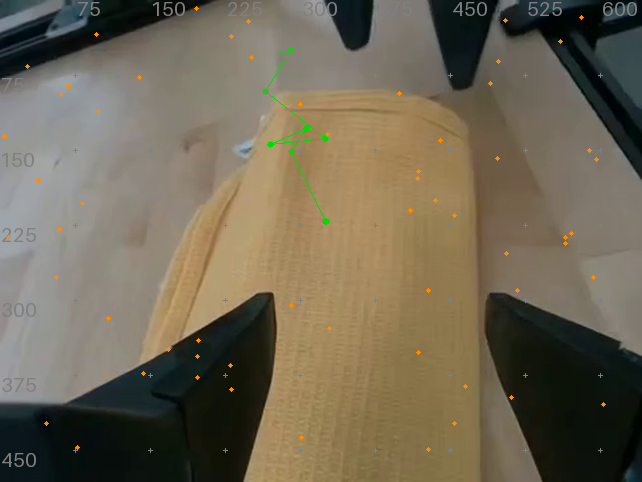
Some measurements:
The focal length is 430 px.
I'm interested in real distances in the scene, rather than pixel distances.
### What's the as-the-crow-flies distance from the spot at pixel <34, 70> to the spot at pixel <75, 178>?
A string stretched from the spot at pixel <34, 70> to the spot at pixel <75, 178> would measure 256 millimeters.

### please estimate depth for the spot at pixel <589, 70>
In camera coordinates, the spot at pixel <589, 70> has a depth of 269 millimeters.

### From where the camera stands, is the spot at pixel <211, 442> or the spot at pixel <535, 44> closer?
Comparing the spot at pixel <211, 442> with the spot at pixel <535, 44>, the nearer to the camera is the spot at pixel <211, 442>.

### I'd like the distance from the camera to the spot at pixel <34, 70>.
Along the camera's viewing axis, the spot at pixel <34, 70> is 537 millimeters out.

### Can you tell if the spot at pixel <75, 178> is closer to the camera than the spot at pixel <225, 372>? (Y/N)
N.

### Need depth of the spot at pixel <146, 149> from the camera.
Relative to the camera, the spot at pixel <146, 149> sits at a depth of 373 millimeters.

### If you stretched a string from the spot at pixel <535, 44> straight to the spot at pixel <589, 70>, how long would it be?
The real-world distance between the spot at pixel <535, 44> and the spot at pixel <589, 70> is approximately 51 millimeters.

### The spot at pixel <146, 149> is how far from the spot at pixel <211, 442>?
Measured point to point, the spot at pixel <211, 442> and the spot at pixel <146, 149> are 349 millimeters apart.

